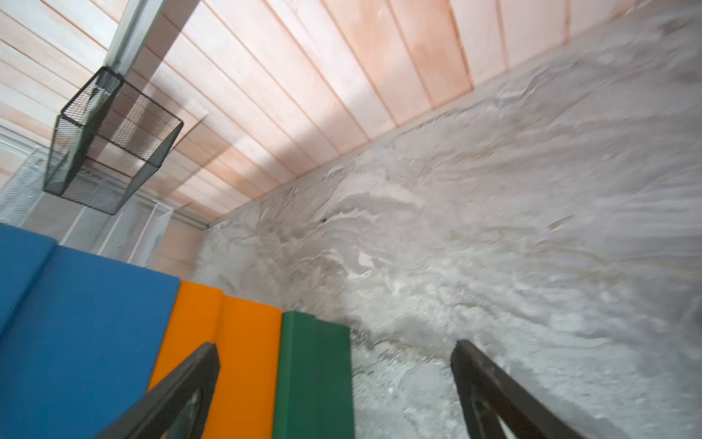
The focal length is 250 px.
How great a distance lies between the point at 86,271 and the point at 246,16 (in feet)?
1.230

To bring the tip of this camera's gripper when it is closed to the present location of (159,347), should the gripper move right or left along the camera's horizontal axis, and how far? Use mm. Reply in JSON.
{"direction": "left", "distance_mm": 133}

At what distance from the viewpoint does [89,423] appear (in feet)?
0.477

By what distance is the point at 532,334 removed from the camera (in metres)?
0.236

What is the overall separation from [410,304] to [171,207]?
75.6 centimetres

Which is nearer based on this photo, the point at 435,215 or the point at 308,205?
the point at 435,215

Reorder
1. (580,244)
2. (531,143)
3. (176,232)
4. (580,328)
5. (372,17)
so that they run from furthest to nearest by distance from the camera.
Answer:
1. (176,232)
2. (372,17)
3. (531,143)
4. (580,244)
5. (580,328)

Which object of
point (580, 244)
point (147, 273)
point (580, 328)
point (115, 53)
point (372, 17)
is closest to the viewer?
point (147, 273)

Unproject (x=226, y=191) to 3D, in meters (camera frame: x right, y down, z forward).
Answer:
(-0.333, -0.068, 0.739)

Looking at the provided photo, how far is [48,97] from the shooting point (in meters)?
0.502

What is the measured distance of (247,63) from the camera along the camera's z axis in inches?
16.73

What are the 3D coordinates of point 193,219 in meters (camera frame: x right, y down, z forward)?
(-0.501, 0.012, 0.856)

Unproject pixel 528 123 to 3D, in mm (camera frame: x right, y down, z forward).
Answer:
(245, -110, 314)

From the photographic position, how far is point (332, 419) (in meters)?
0.278

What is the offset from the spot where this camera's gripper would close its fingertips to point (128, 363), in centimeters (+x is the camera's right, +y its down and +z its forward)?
(-14.2, 4.3, 7.2)

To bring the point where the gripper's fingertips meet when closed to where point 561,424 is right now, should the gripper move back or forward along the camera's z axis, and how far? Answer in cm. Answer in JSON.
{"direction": "back", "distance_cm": 3.7}

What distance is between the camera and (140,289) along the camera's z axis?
0.604 ft

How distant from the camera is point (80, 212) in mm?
600

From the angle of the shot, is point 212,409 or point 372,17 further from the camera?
point 372,17

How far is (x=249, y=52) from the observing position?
1.345 ft

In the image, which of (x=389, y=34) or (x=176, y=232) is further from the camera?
(x=176, y=232)

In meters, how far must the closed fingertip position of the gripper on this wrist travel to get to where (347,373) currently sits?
0.269

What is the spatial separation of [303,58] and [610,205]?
0.432 metres

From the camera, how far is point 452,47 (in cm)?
36.5

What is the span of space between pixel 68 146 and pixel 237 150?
11.12 inches

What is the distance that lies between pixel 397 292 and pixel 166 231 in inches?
31.31

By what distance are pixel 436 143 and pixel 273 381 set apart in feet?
1.231
